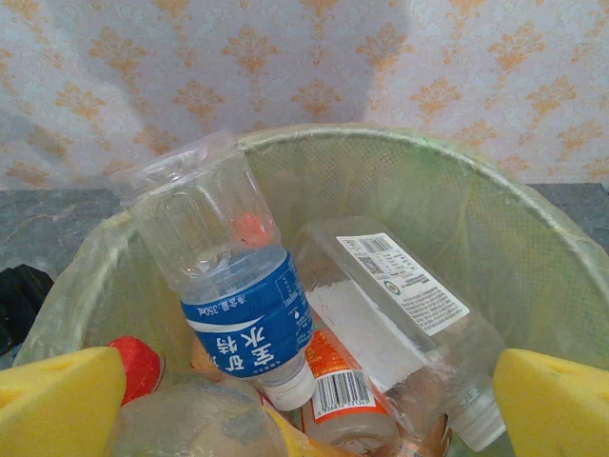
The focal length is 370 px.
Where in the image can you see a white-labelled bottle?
(396,295)

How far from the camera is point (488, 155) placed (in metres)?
0.527

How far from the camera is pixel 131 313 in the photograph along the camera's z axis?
199 mm

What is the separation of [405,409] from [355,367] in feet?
0.120

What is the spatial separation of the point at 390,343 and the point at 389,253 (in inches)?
2.96

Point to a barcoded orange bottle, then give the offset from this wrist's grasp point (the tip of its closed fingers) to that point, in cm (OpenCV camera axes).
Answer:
(334,381), offset (1.6, 6.0, 13.4)

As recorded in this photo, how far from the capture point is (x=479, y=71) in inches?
16.42

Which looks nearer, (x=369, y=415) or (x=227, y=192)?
(x=227, y=192)

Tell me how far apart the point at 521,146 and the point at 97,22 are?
1.759 ft

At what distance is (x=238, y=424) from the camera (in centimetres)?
13.2

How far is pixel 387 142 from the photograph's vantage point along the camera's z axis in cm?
24.4

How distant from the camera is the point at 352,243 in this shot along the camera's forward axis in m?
0.252

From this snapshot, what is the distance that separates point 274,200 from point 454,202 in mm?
124

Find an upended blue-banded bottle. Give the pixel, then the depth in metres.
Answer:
(243, 325), 0.177 metres

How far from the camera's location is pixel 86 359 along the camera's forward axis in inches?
3.19

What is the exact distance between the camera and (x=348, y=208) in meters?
0.289

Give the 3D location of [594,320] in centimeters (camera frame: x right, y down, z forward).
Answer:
(14.0, 4.7, 18.1)

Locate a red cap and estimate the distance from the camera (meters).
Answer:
(137,367), 0.161 meters

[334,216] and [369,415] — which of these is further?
[334,216]

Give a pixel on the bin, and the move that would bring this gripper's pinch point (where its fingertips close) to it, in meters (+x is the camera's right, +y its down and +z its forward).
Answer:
(534, 219), offset (0.129, -0.039, 0.118)

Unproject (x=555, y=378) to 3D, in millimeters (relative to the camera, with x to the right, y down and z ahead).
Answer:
(49, 30, 73)
